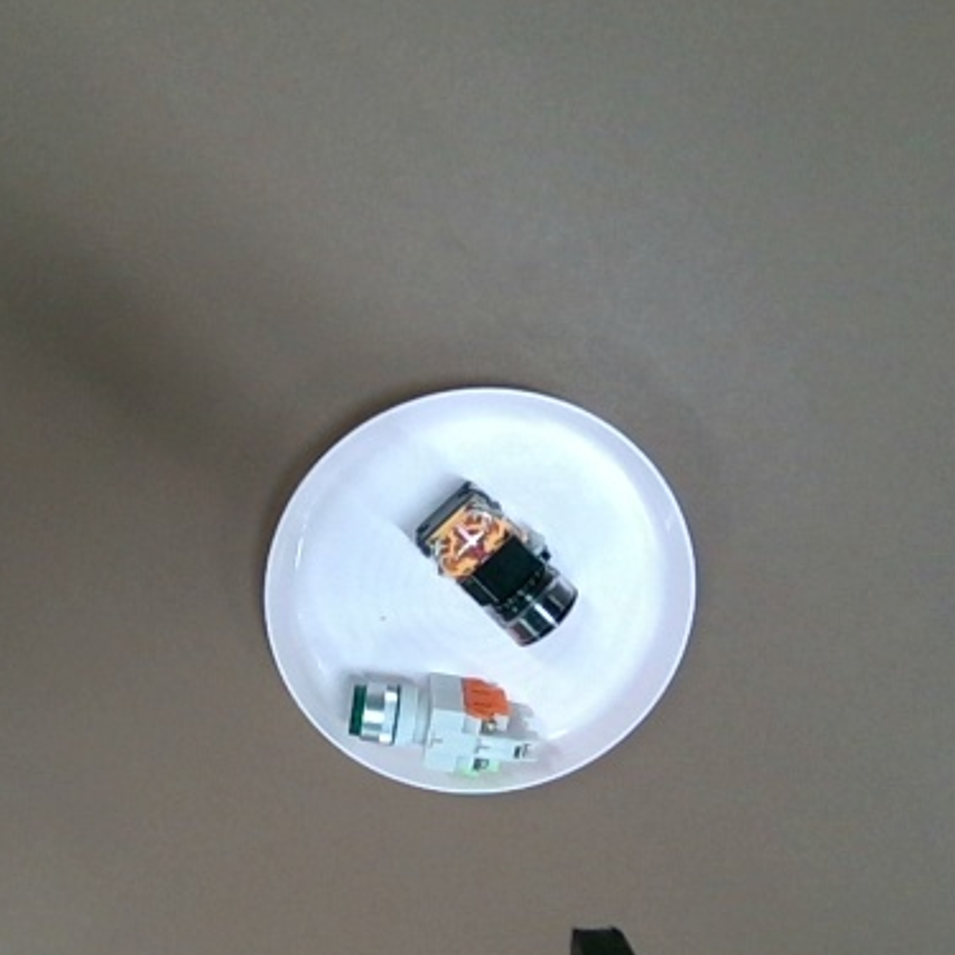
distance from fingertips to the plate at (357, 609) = 283 mm
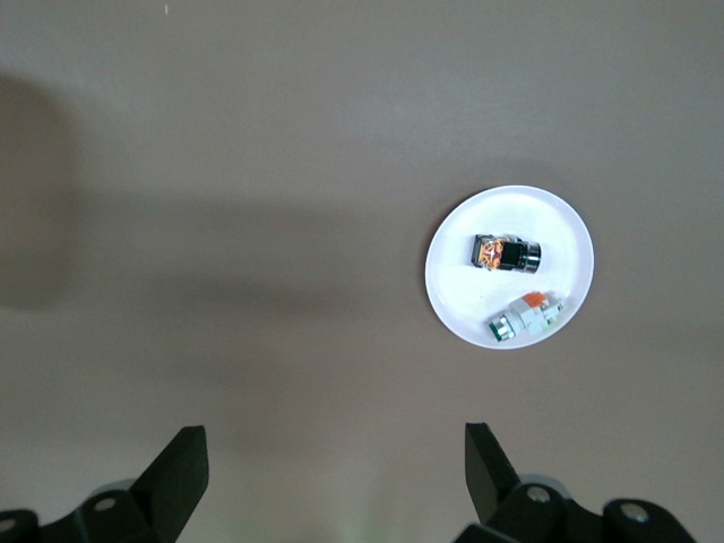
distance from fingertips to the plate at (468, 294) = 362 mm
